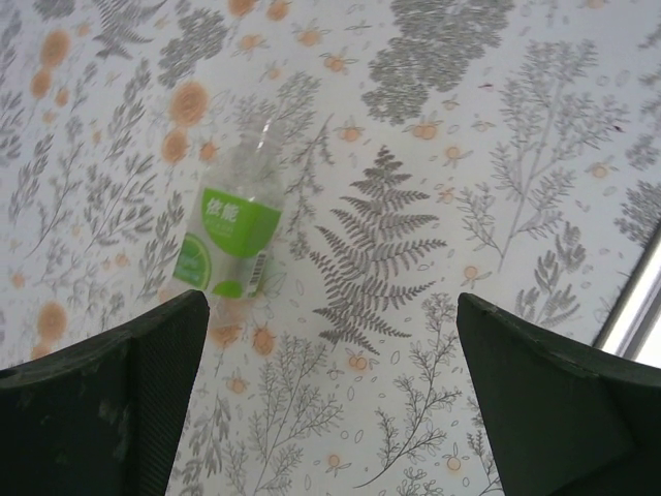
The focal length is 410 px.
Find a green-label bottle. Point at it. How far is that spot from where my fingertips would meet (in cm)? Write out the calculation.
Where the fingertips would meet: at (330, 300), depth ≈ 14.9 cm
Green-label bottle: at (229, 233), depth ≈ 28.9 cm
Forward = object depth − fingertip depth = 28.9 − 14.9 = 14.0 cm
Right of the fingertips ≈ -7.0 cm
Down from the fingertips ≈ -3.0 cm
Straight-line distance = √(forward² + right² + down²) = √(14.0² + (-7.0)² + (-3.0)²) = 15.9 cm
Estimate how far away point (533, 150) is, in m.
0.282
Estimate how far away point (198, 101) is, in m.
0.373
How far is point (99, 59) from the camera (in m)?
0.414
